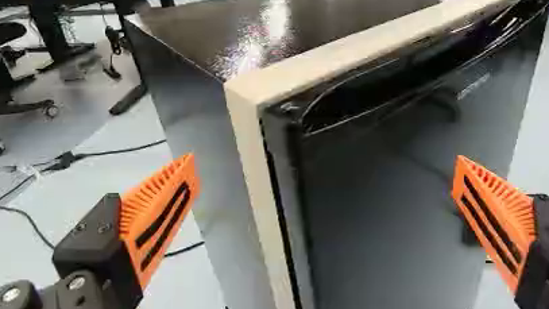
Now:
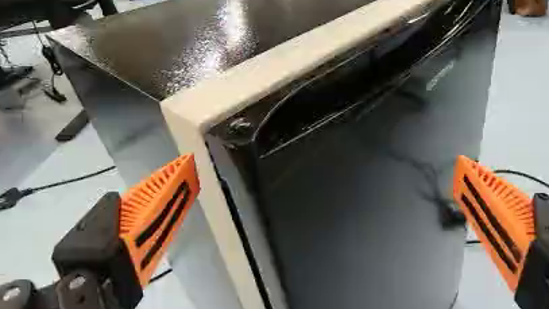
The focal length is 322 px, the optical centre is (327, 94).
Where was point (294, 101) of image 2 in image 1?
[336, 94]
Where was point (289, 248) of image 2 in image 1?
[317, 221]
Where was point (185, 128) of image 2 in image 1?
[243, 106]
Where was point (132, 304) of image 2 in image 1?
on the gripper
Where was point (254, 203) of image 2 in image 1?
[294, 175]
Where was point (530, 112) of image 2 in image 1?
out of view
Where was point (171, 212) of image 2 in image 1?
on the gripper
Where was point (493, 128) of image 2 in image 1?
[529, 151]
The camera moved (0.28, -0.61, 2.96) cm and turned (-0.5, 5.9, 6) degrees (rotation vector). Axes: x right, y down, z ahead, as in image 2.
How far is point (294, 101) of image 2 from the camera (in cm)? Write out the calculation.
In image 1: (336, 94)
Lens distortion: small
Without the rotation = (336, 94) rotated by (0.5, -5.9, -6) degrees = (303, 92)
Disparity in x = 303 − 294 = 9 px, too small to triangulate
Estimated depth ≈ 19.6 cm
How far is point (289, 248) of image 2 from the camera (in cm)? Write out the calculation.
In image 1: (317, 221)
Lens distortion: small
Without the rotation = (317, 221) rotated by (0.5, -5.9, -6) degrees = (297, 221)
Disparity in y = 221 − 248 = -27 px
Pixels from centre = 221 − 94 = 127 px
Depth = (focal length × move down − pixels from centre × move ahead) / disparity = (322 × (-0.61) − 127 × 2.96) / (-27) = (-196.42 − 375.92) / (-27) = -572.34 / (-27) = 21.2 cm
